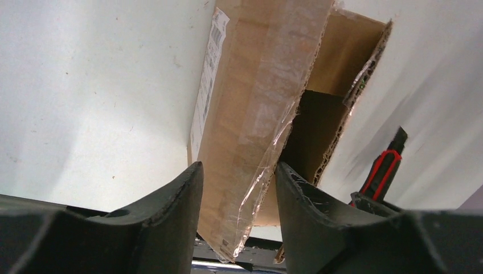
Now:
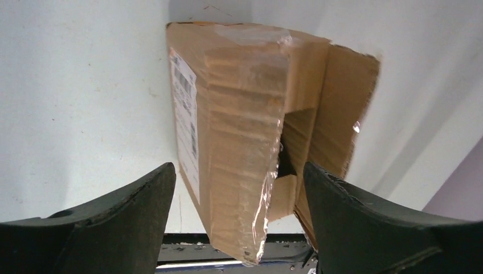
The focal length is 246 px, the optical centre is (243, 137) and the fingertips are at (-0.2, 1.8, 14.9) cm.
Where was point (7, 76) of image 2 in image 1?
[26, 14]
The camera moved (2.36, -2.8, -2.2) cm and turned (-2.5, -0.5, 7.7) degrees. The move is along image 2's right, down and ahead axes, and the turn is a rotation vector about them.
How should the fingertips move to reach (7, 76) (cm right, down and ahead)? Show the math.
Match in image 1: (26, 14)
Lens distortion: small
Without the rotation = (26, 14) rotated by (2.5, 0.5, -7.7) degrees = (10, 32)
Shift in y = 32 - 76 = -44 px
Pixels from centre = 32 - 137 = -105 px
Depth = (focal length * move down - pixels from centre * move ahead) / shift = (246 * (-2.8) - (-105) * (-2.2)) / (-44) = (-688.8 - 231) / (-44) = -919.8 / (-44) = 20.9 cm
Right of the camera ~ -20.3 cm
Down from the camera ~ -5.3 cm
From the fingertips = (right, down, depth) - fingertips = (-20.3, -5.3, 20.9) - (-0.2, 1.8, 14.9) = (-20.1, -7.1, 6.0) cm
Between the fingers? no
